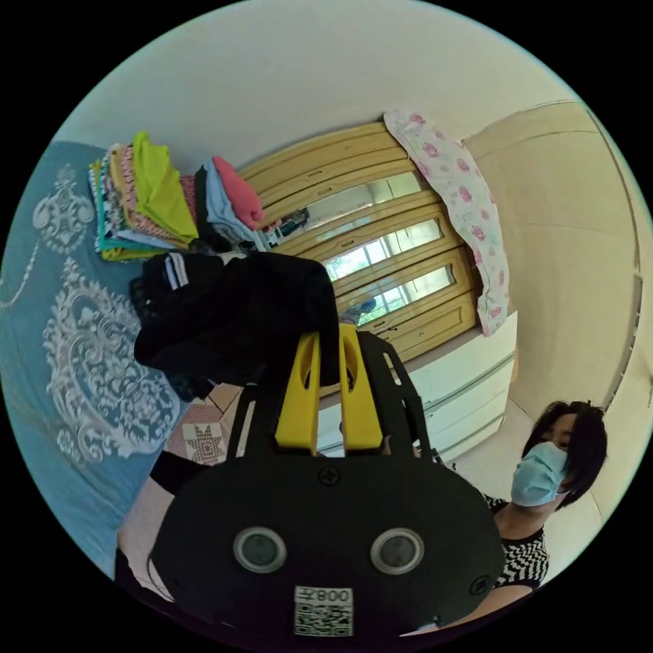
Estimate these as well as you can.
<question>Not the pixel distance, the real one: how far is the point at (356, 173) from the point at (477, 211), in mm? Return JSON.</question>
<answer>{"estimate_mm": 1111}</answer>
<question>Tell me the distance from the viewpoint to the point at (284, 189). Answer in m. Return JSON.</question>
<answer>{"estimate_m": 1.106}</answer>
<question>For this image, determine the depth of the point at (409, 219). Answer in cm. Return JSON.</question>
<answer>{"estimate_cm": 128.6}</answer>
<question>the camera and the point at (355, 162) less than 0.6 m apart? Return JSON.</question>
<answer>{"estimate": false}</answer>
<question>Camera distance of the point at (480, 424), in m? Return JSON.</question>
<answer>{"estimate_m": 2.242}</answer>
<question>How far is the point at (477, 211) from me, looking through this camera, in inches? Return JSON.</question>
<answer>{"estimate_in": 45.7}</answer>
